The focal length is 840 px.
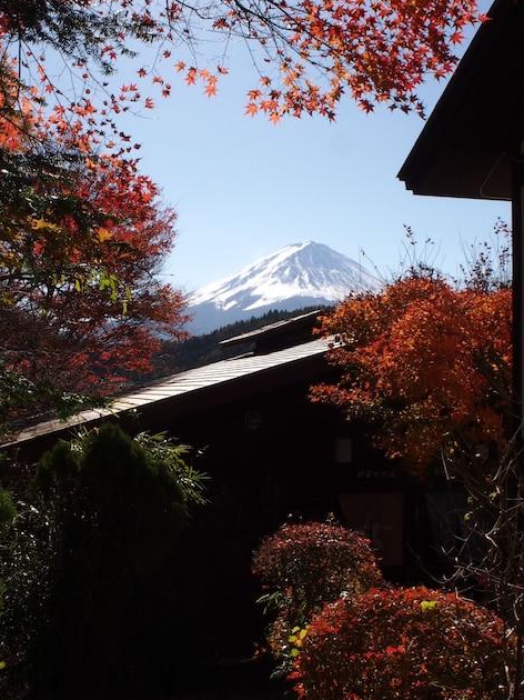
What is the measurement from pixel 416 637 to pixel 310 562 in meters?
4.35

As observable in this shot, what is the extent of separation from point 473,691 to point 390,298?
8.92 metres

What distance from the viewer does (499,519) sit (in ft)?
15.4

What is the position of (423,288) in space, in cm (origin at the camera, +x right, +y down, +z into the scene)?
(240, -91, 1258)

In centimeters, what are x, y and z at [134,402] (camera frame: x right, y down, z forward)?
(-186, 78, 1227)

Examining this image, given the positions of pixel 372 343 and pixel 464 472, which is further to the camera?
pixel 372 343

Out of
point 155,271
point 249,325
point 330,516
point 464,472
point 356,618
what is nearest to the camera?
point 356,618

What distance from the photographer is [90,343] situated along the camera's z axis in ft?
52.0

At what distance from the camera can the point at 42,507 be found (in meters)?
9.69

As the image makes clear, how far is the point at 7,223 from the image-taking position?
569 cm

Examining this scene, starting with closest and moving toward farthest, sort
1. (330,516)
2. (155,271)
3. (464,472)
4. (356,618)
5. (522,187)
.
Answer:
(356,618) < (464,472) < (522,187) < (330,516) < (155,271)

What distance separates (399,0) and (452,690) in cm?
477

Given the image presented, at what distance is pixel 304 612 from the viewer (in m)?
8.64

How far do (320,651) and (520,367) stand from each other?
486 centimetres

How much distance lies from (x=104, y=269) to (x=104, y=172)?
3.74 m

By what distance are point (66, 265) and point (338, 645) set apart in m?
3.59

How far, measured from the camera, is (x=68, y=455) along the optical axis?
973cm

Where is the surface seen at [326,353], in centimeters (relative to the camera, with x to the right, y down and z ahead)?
(99, 6, 1283)

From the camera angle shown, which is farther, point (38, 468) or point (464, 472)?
point (38, 468)

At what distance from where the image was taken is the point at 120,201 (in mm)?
10479

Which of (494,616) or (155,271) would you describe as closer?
(494,616)

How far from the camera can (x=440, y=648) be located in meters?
4.45

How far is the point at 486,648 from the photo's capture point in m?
4.56
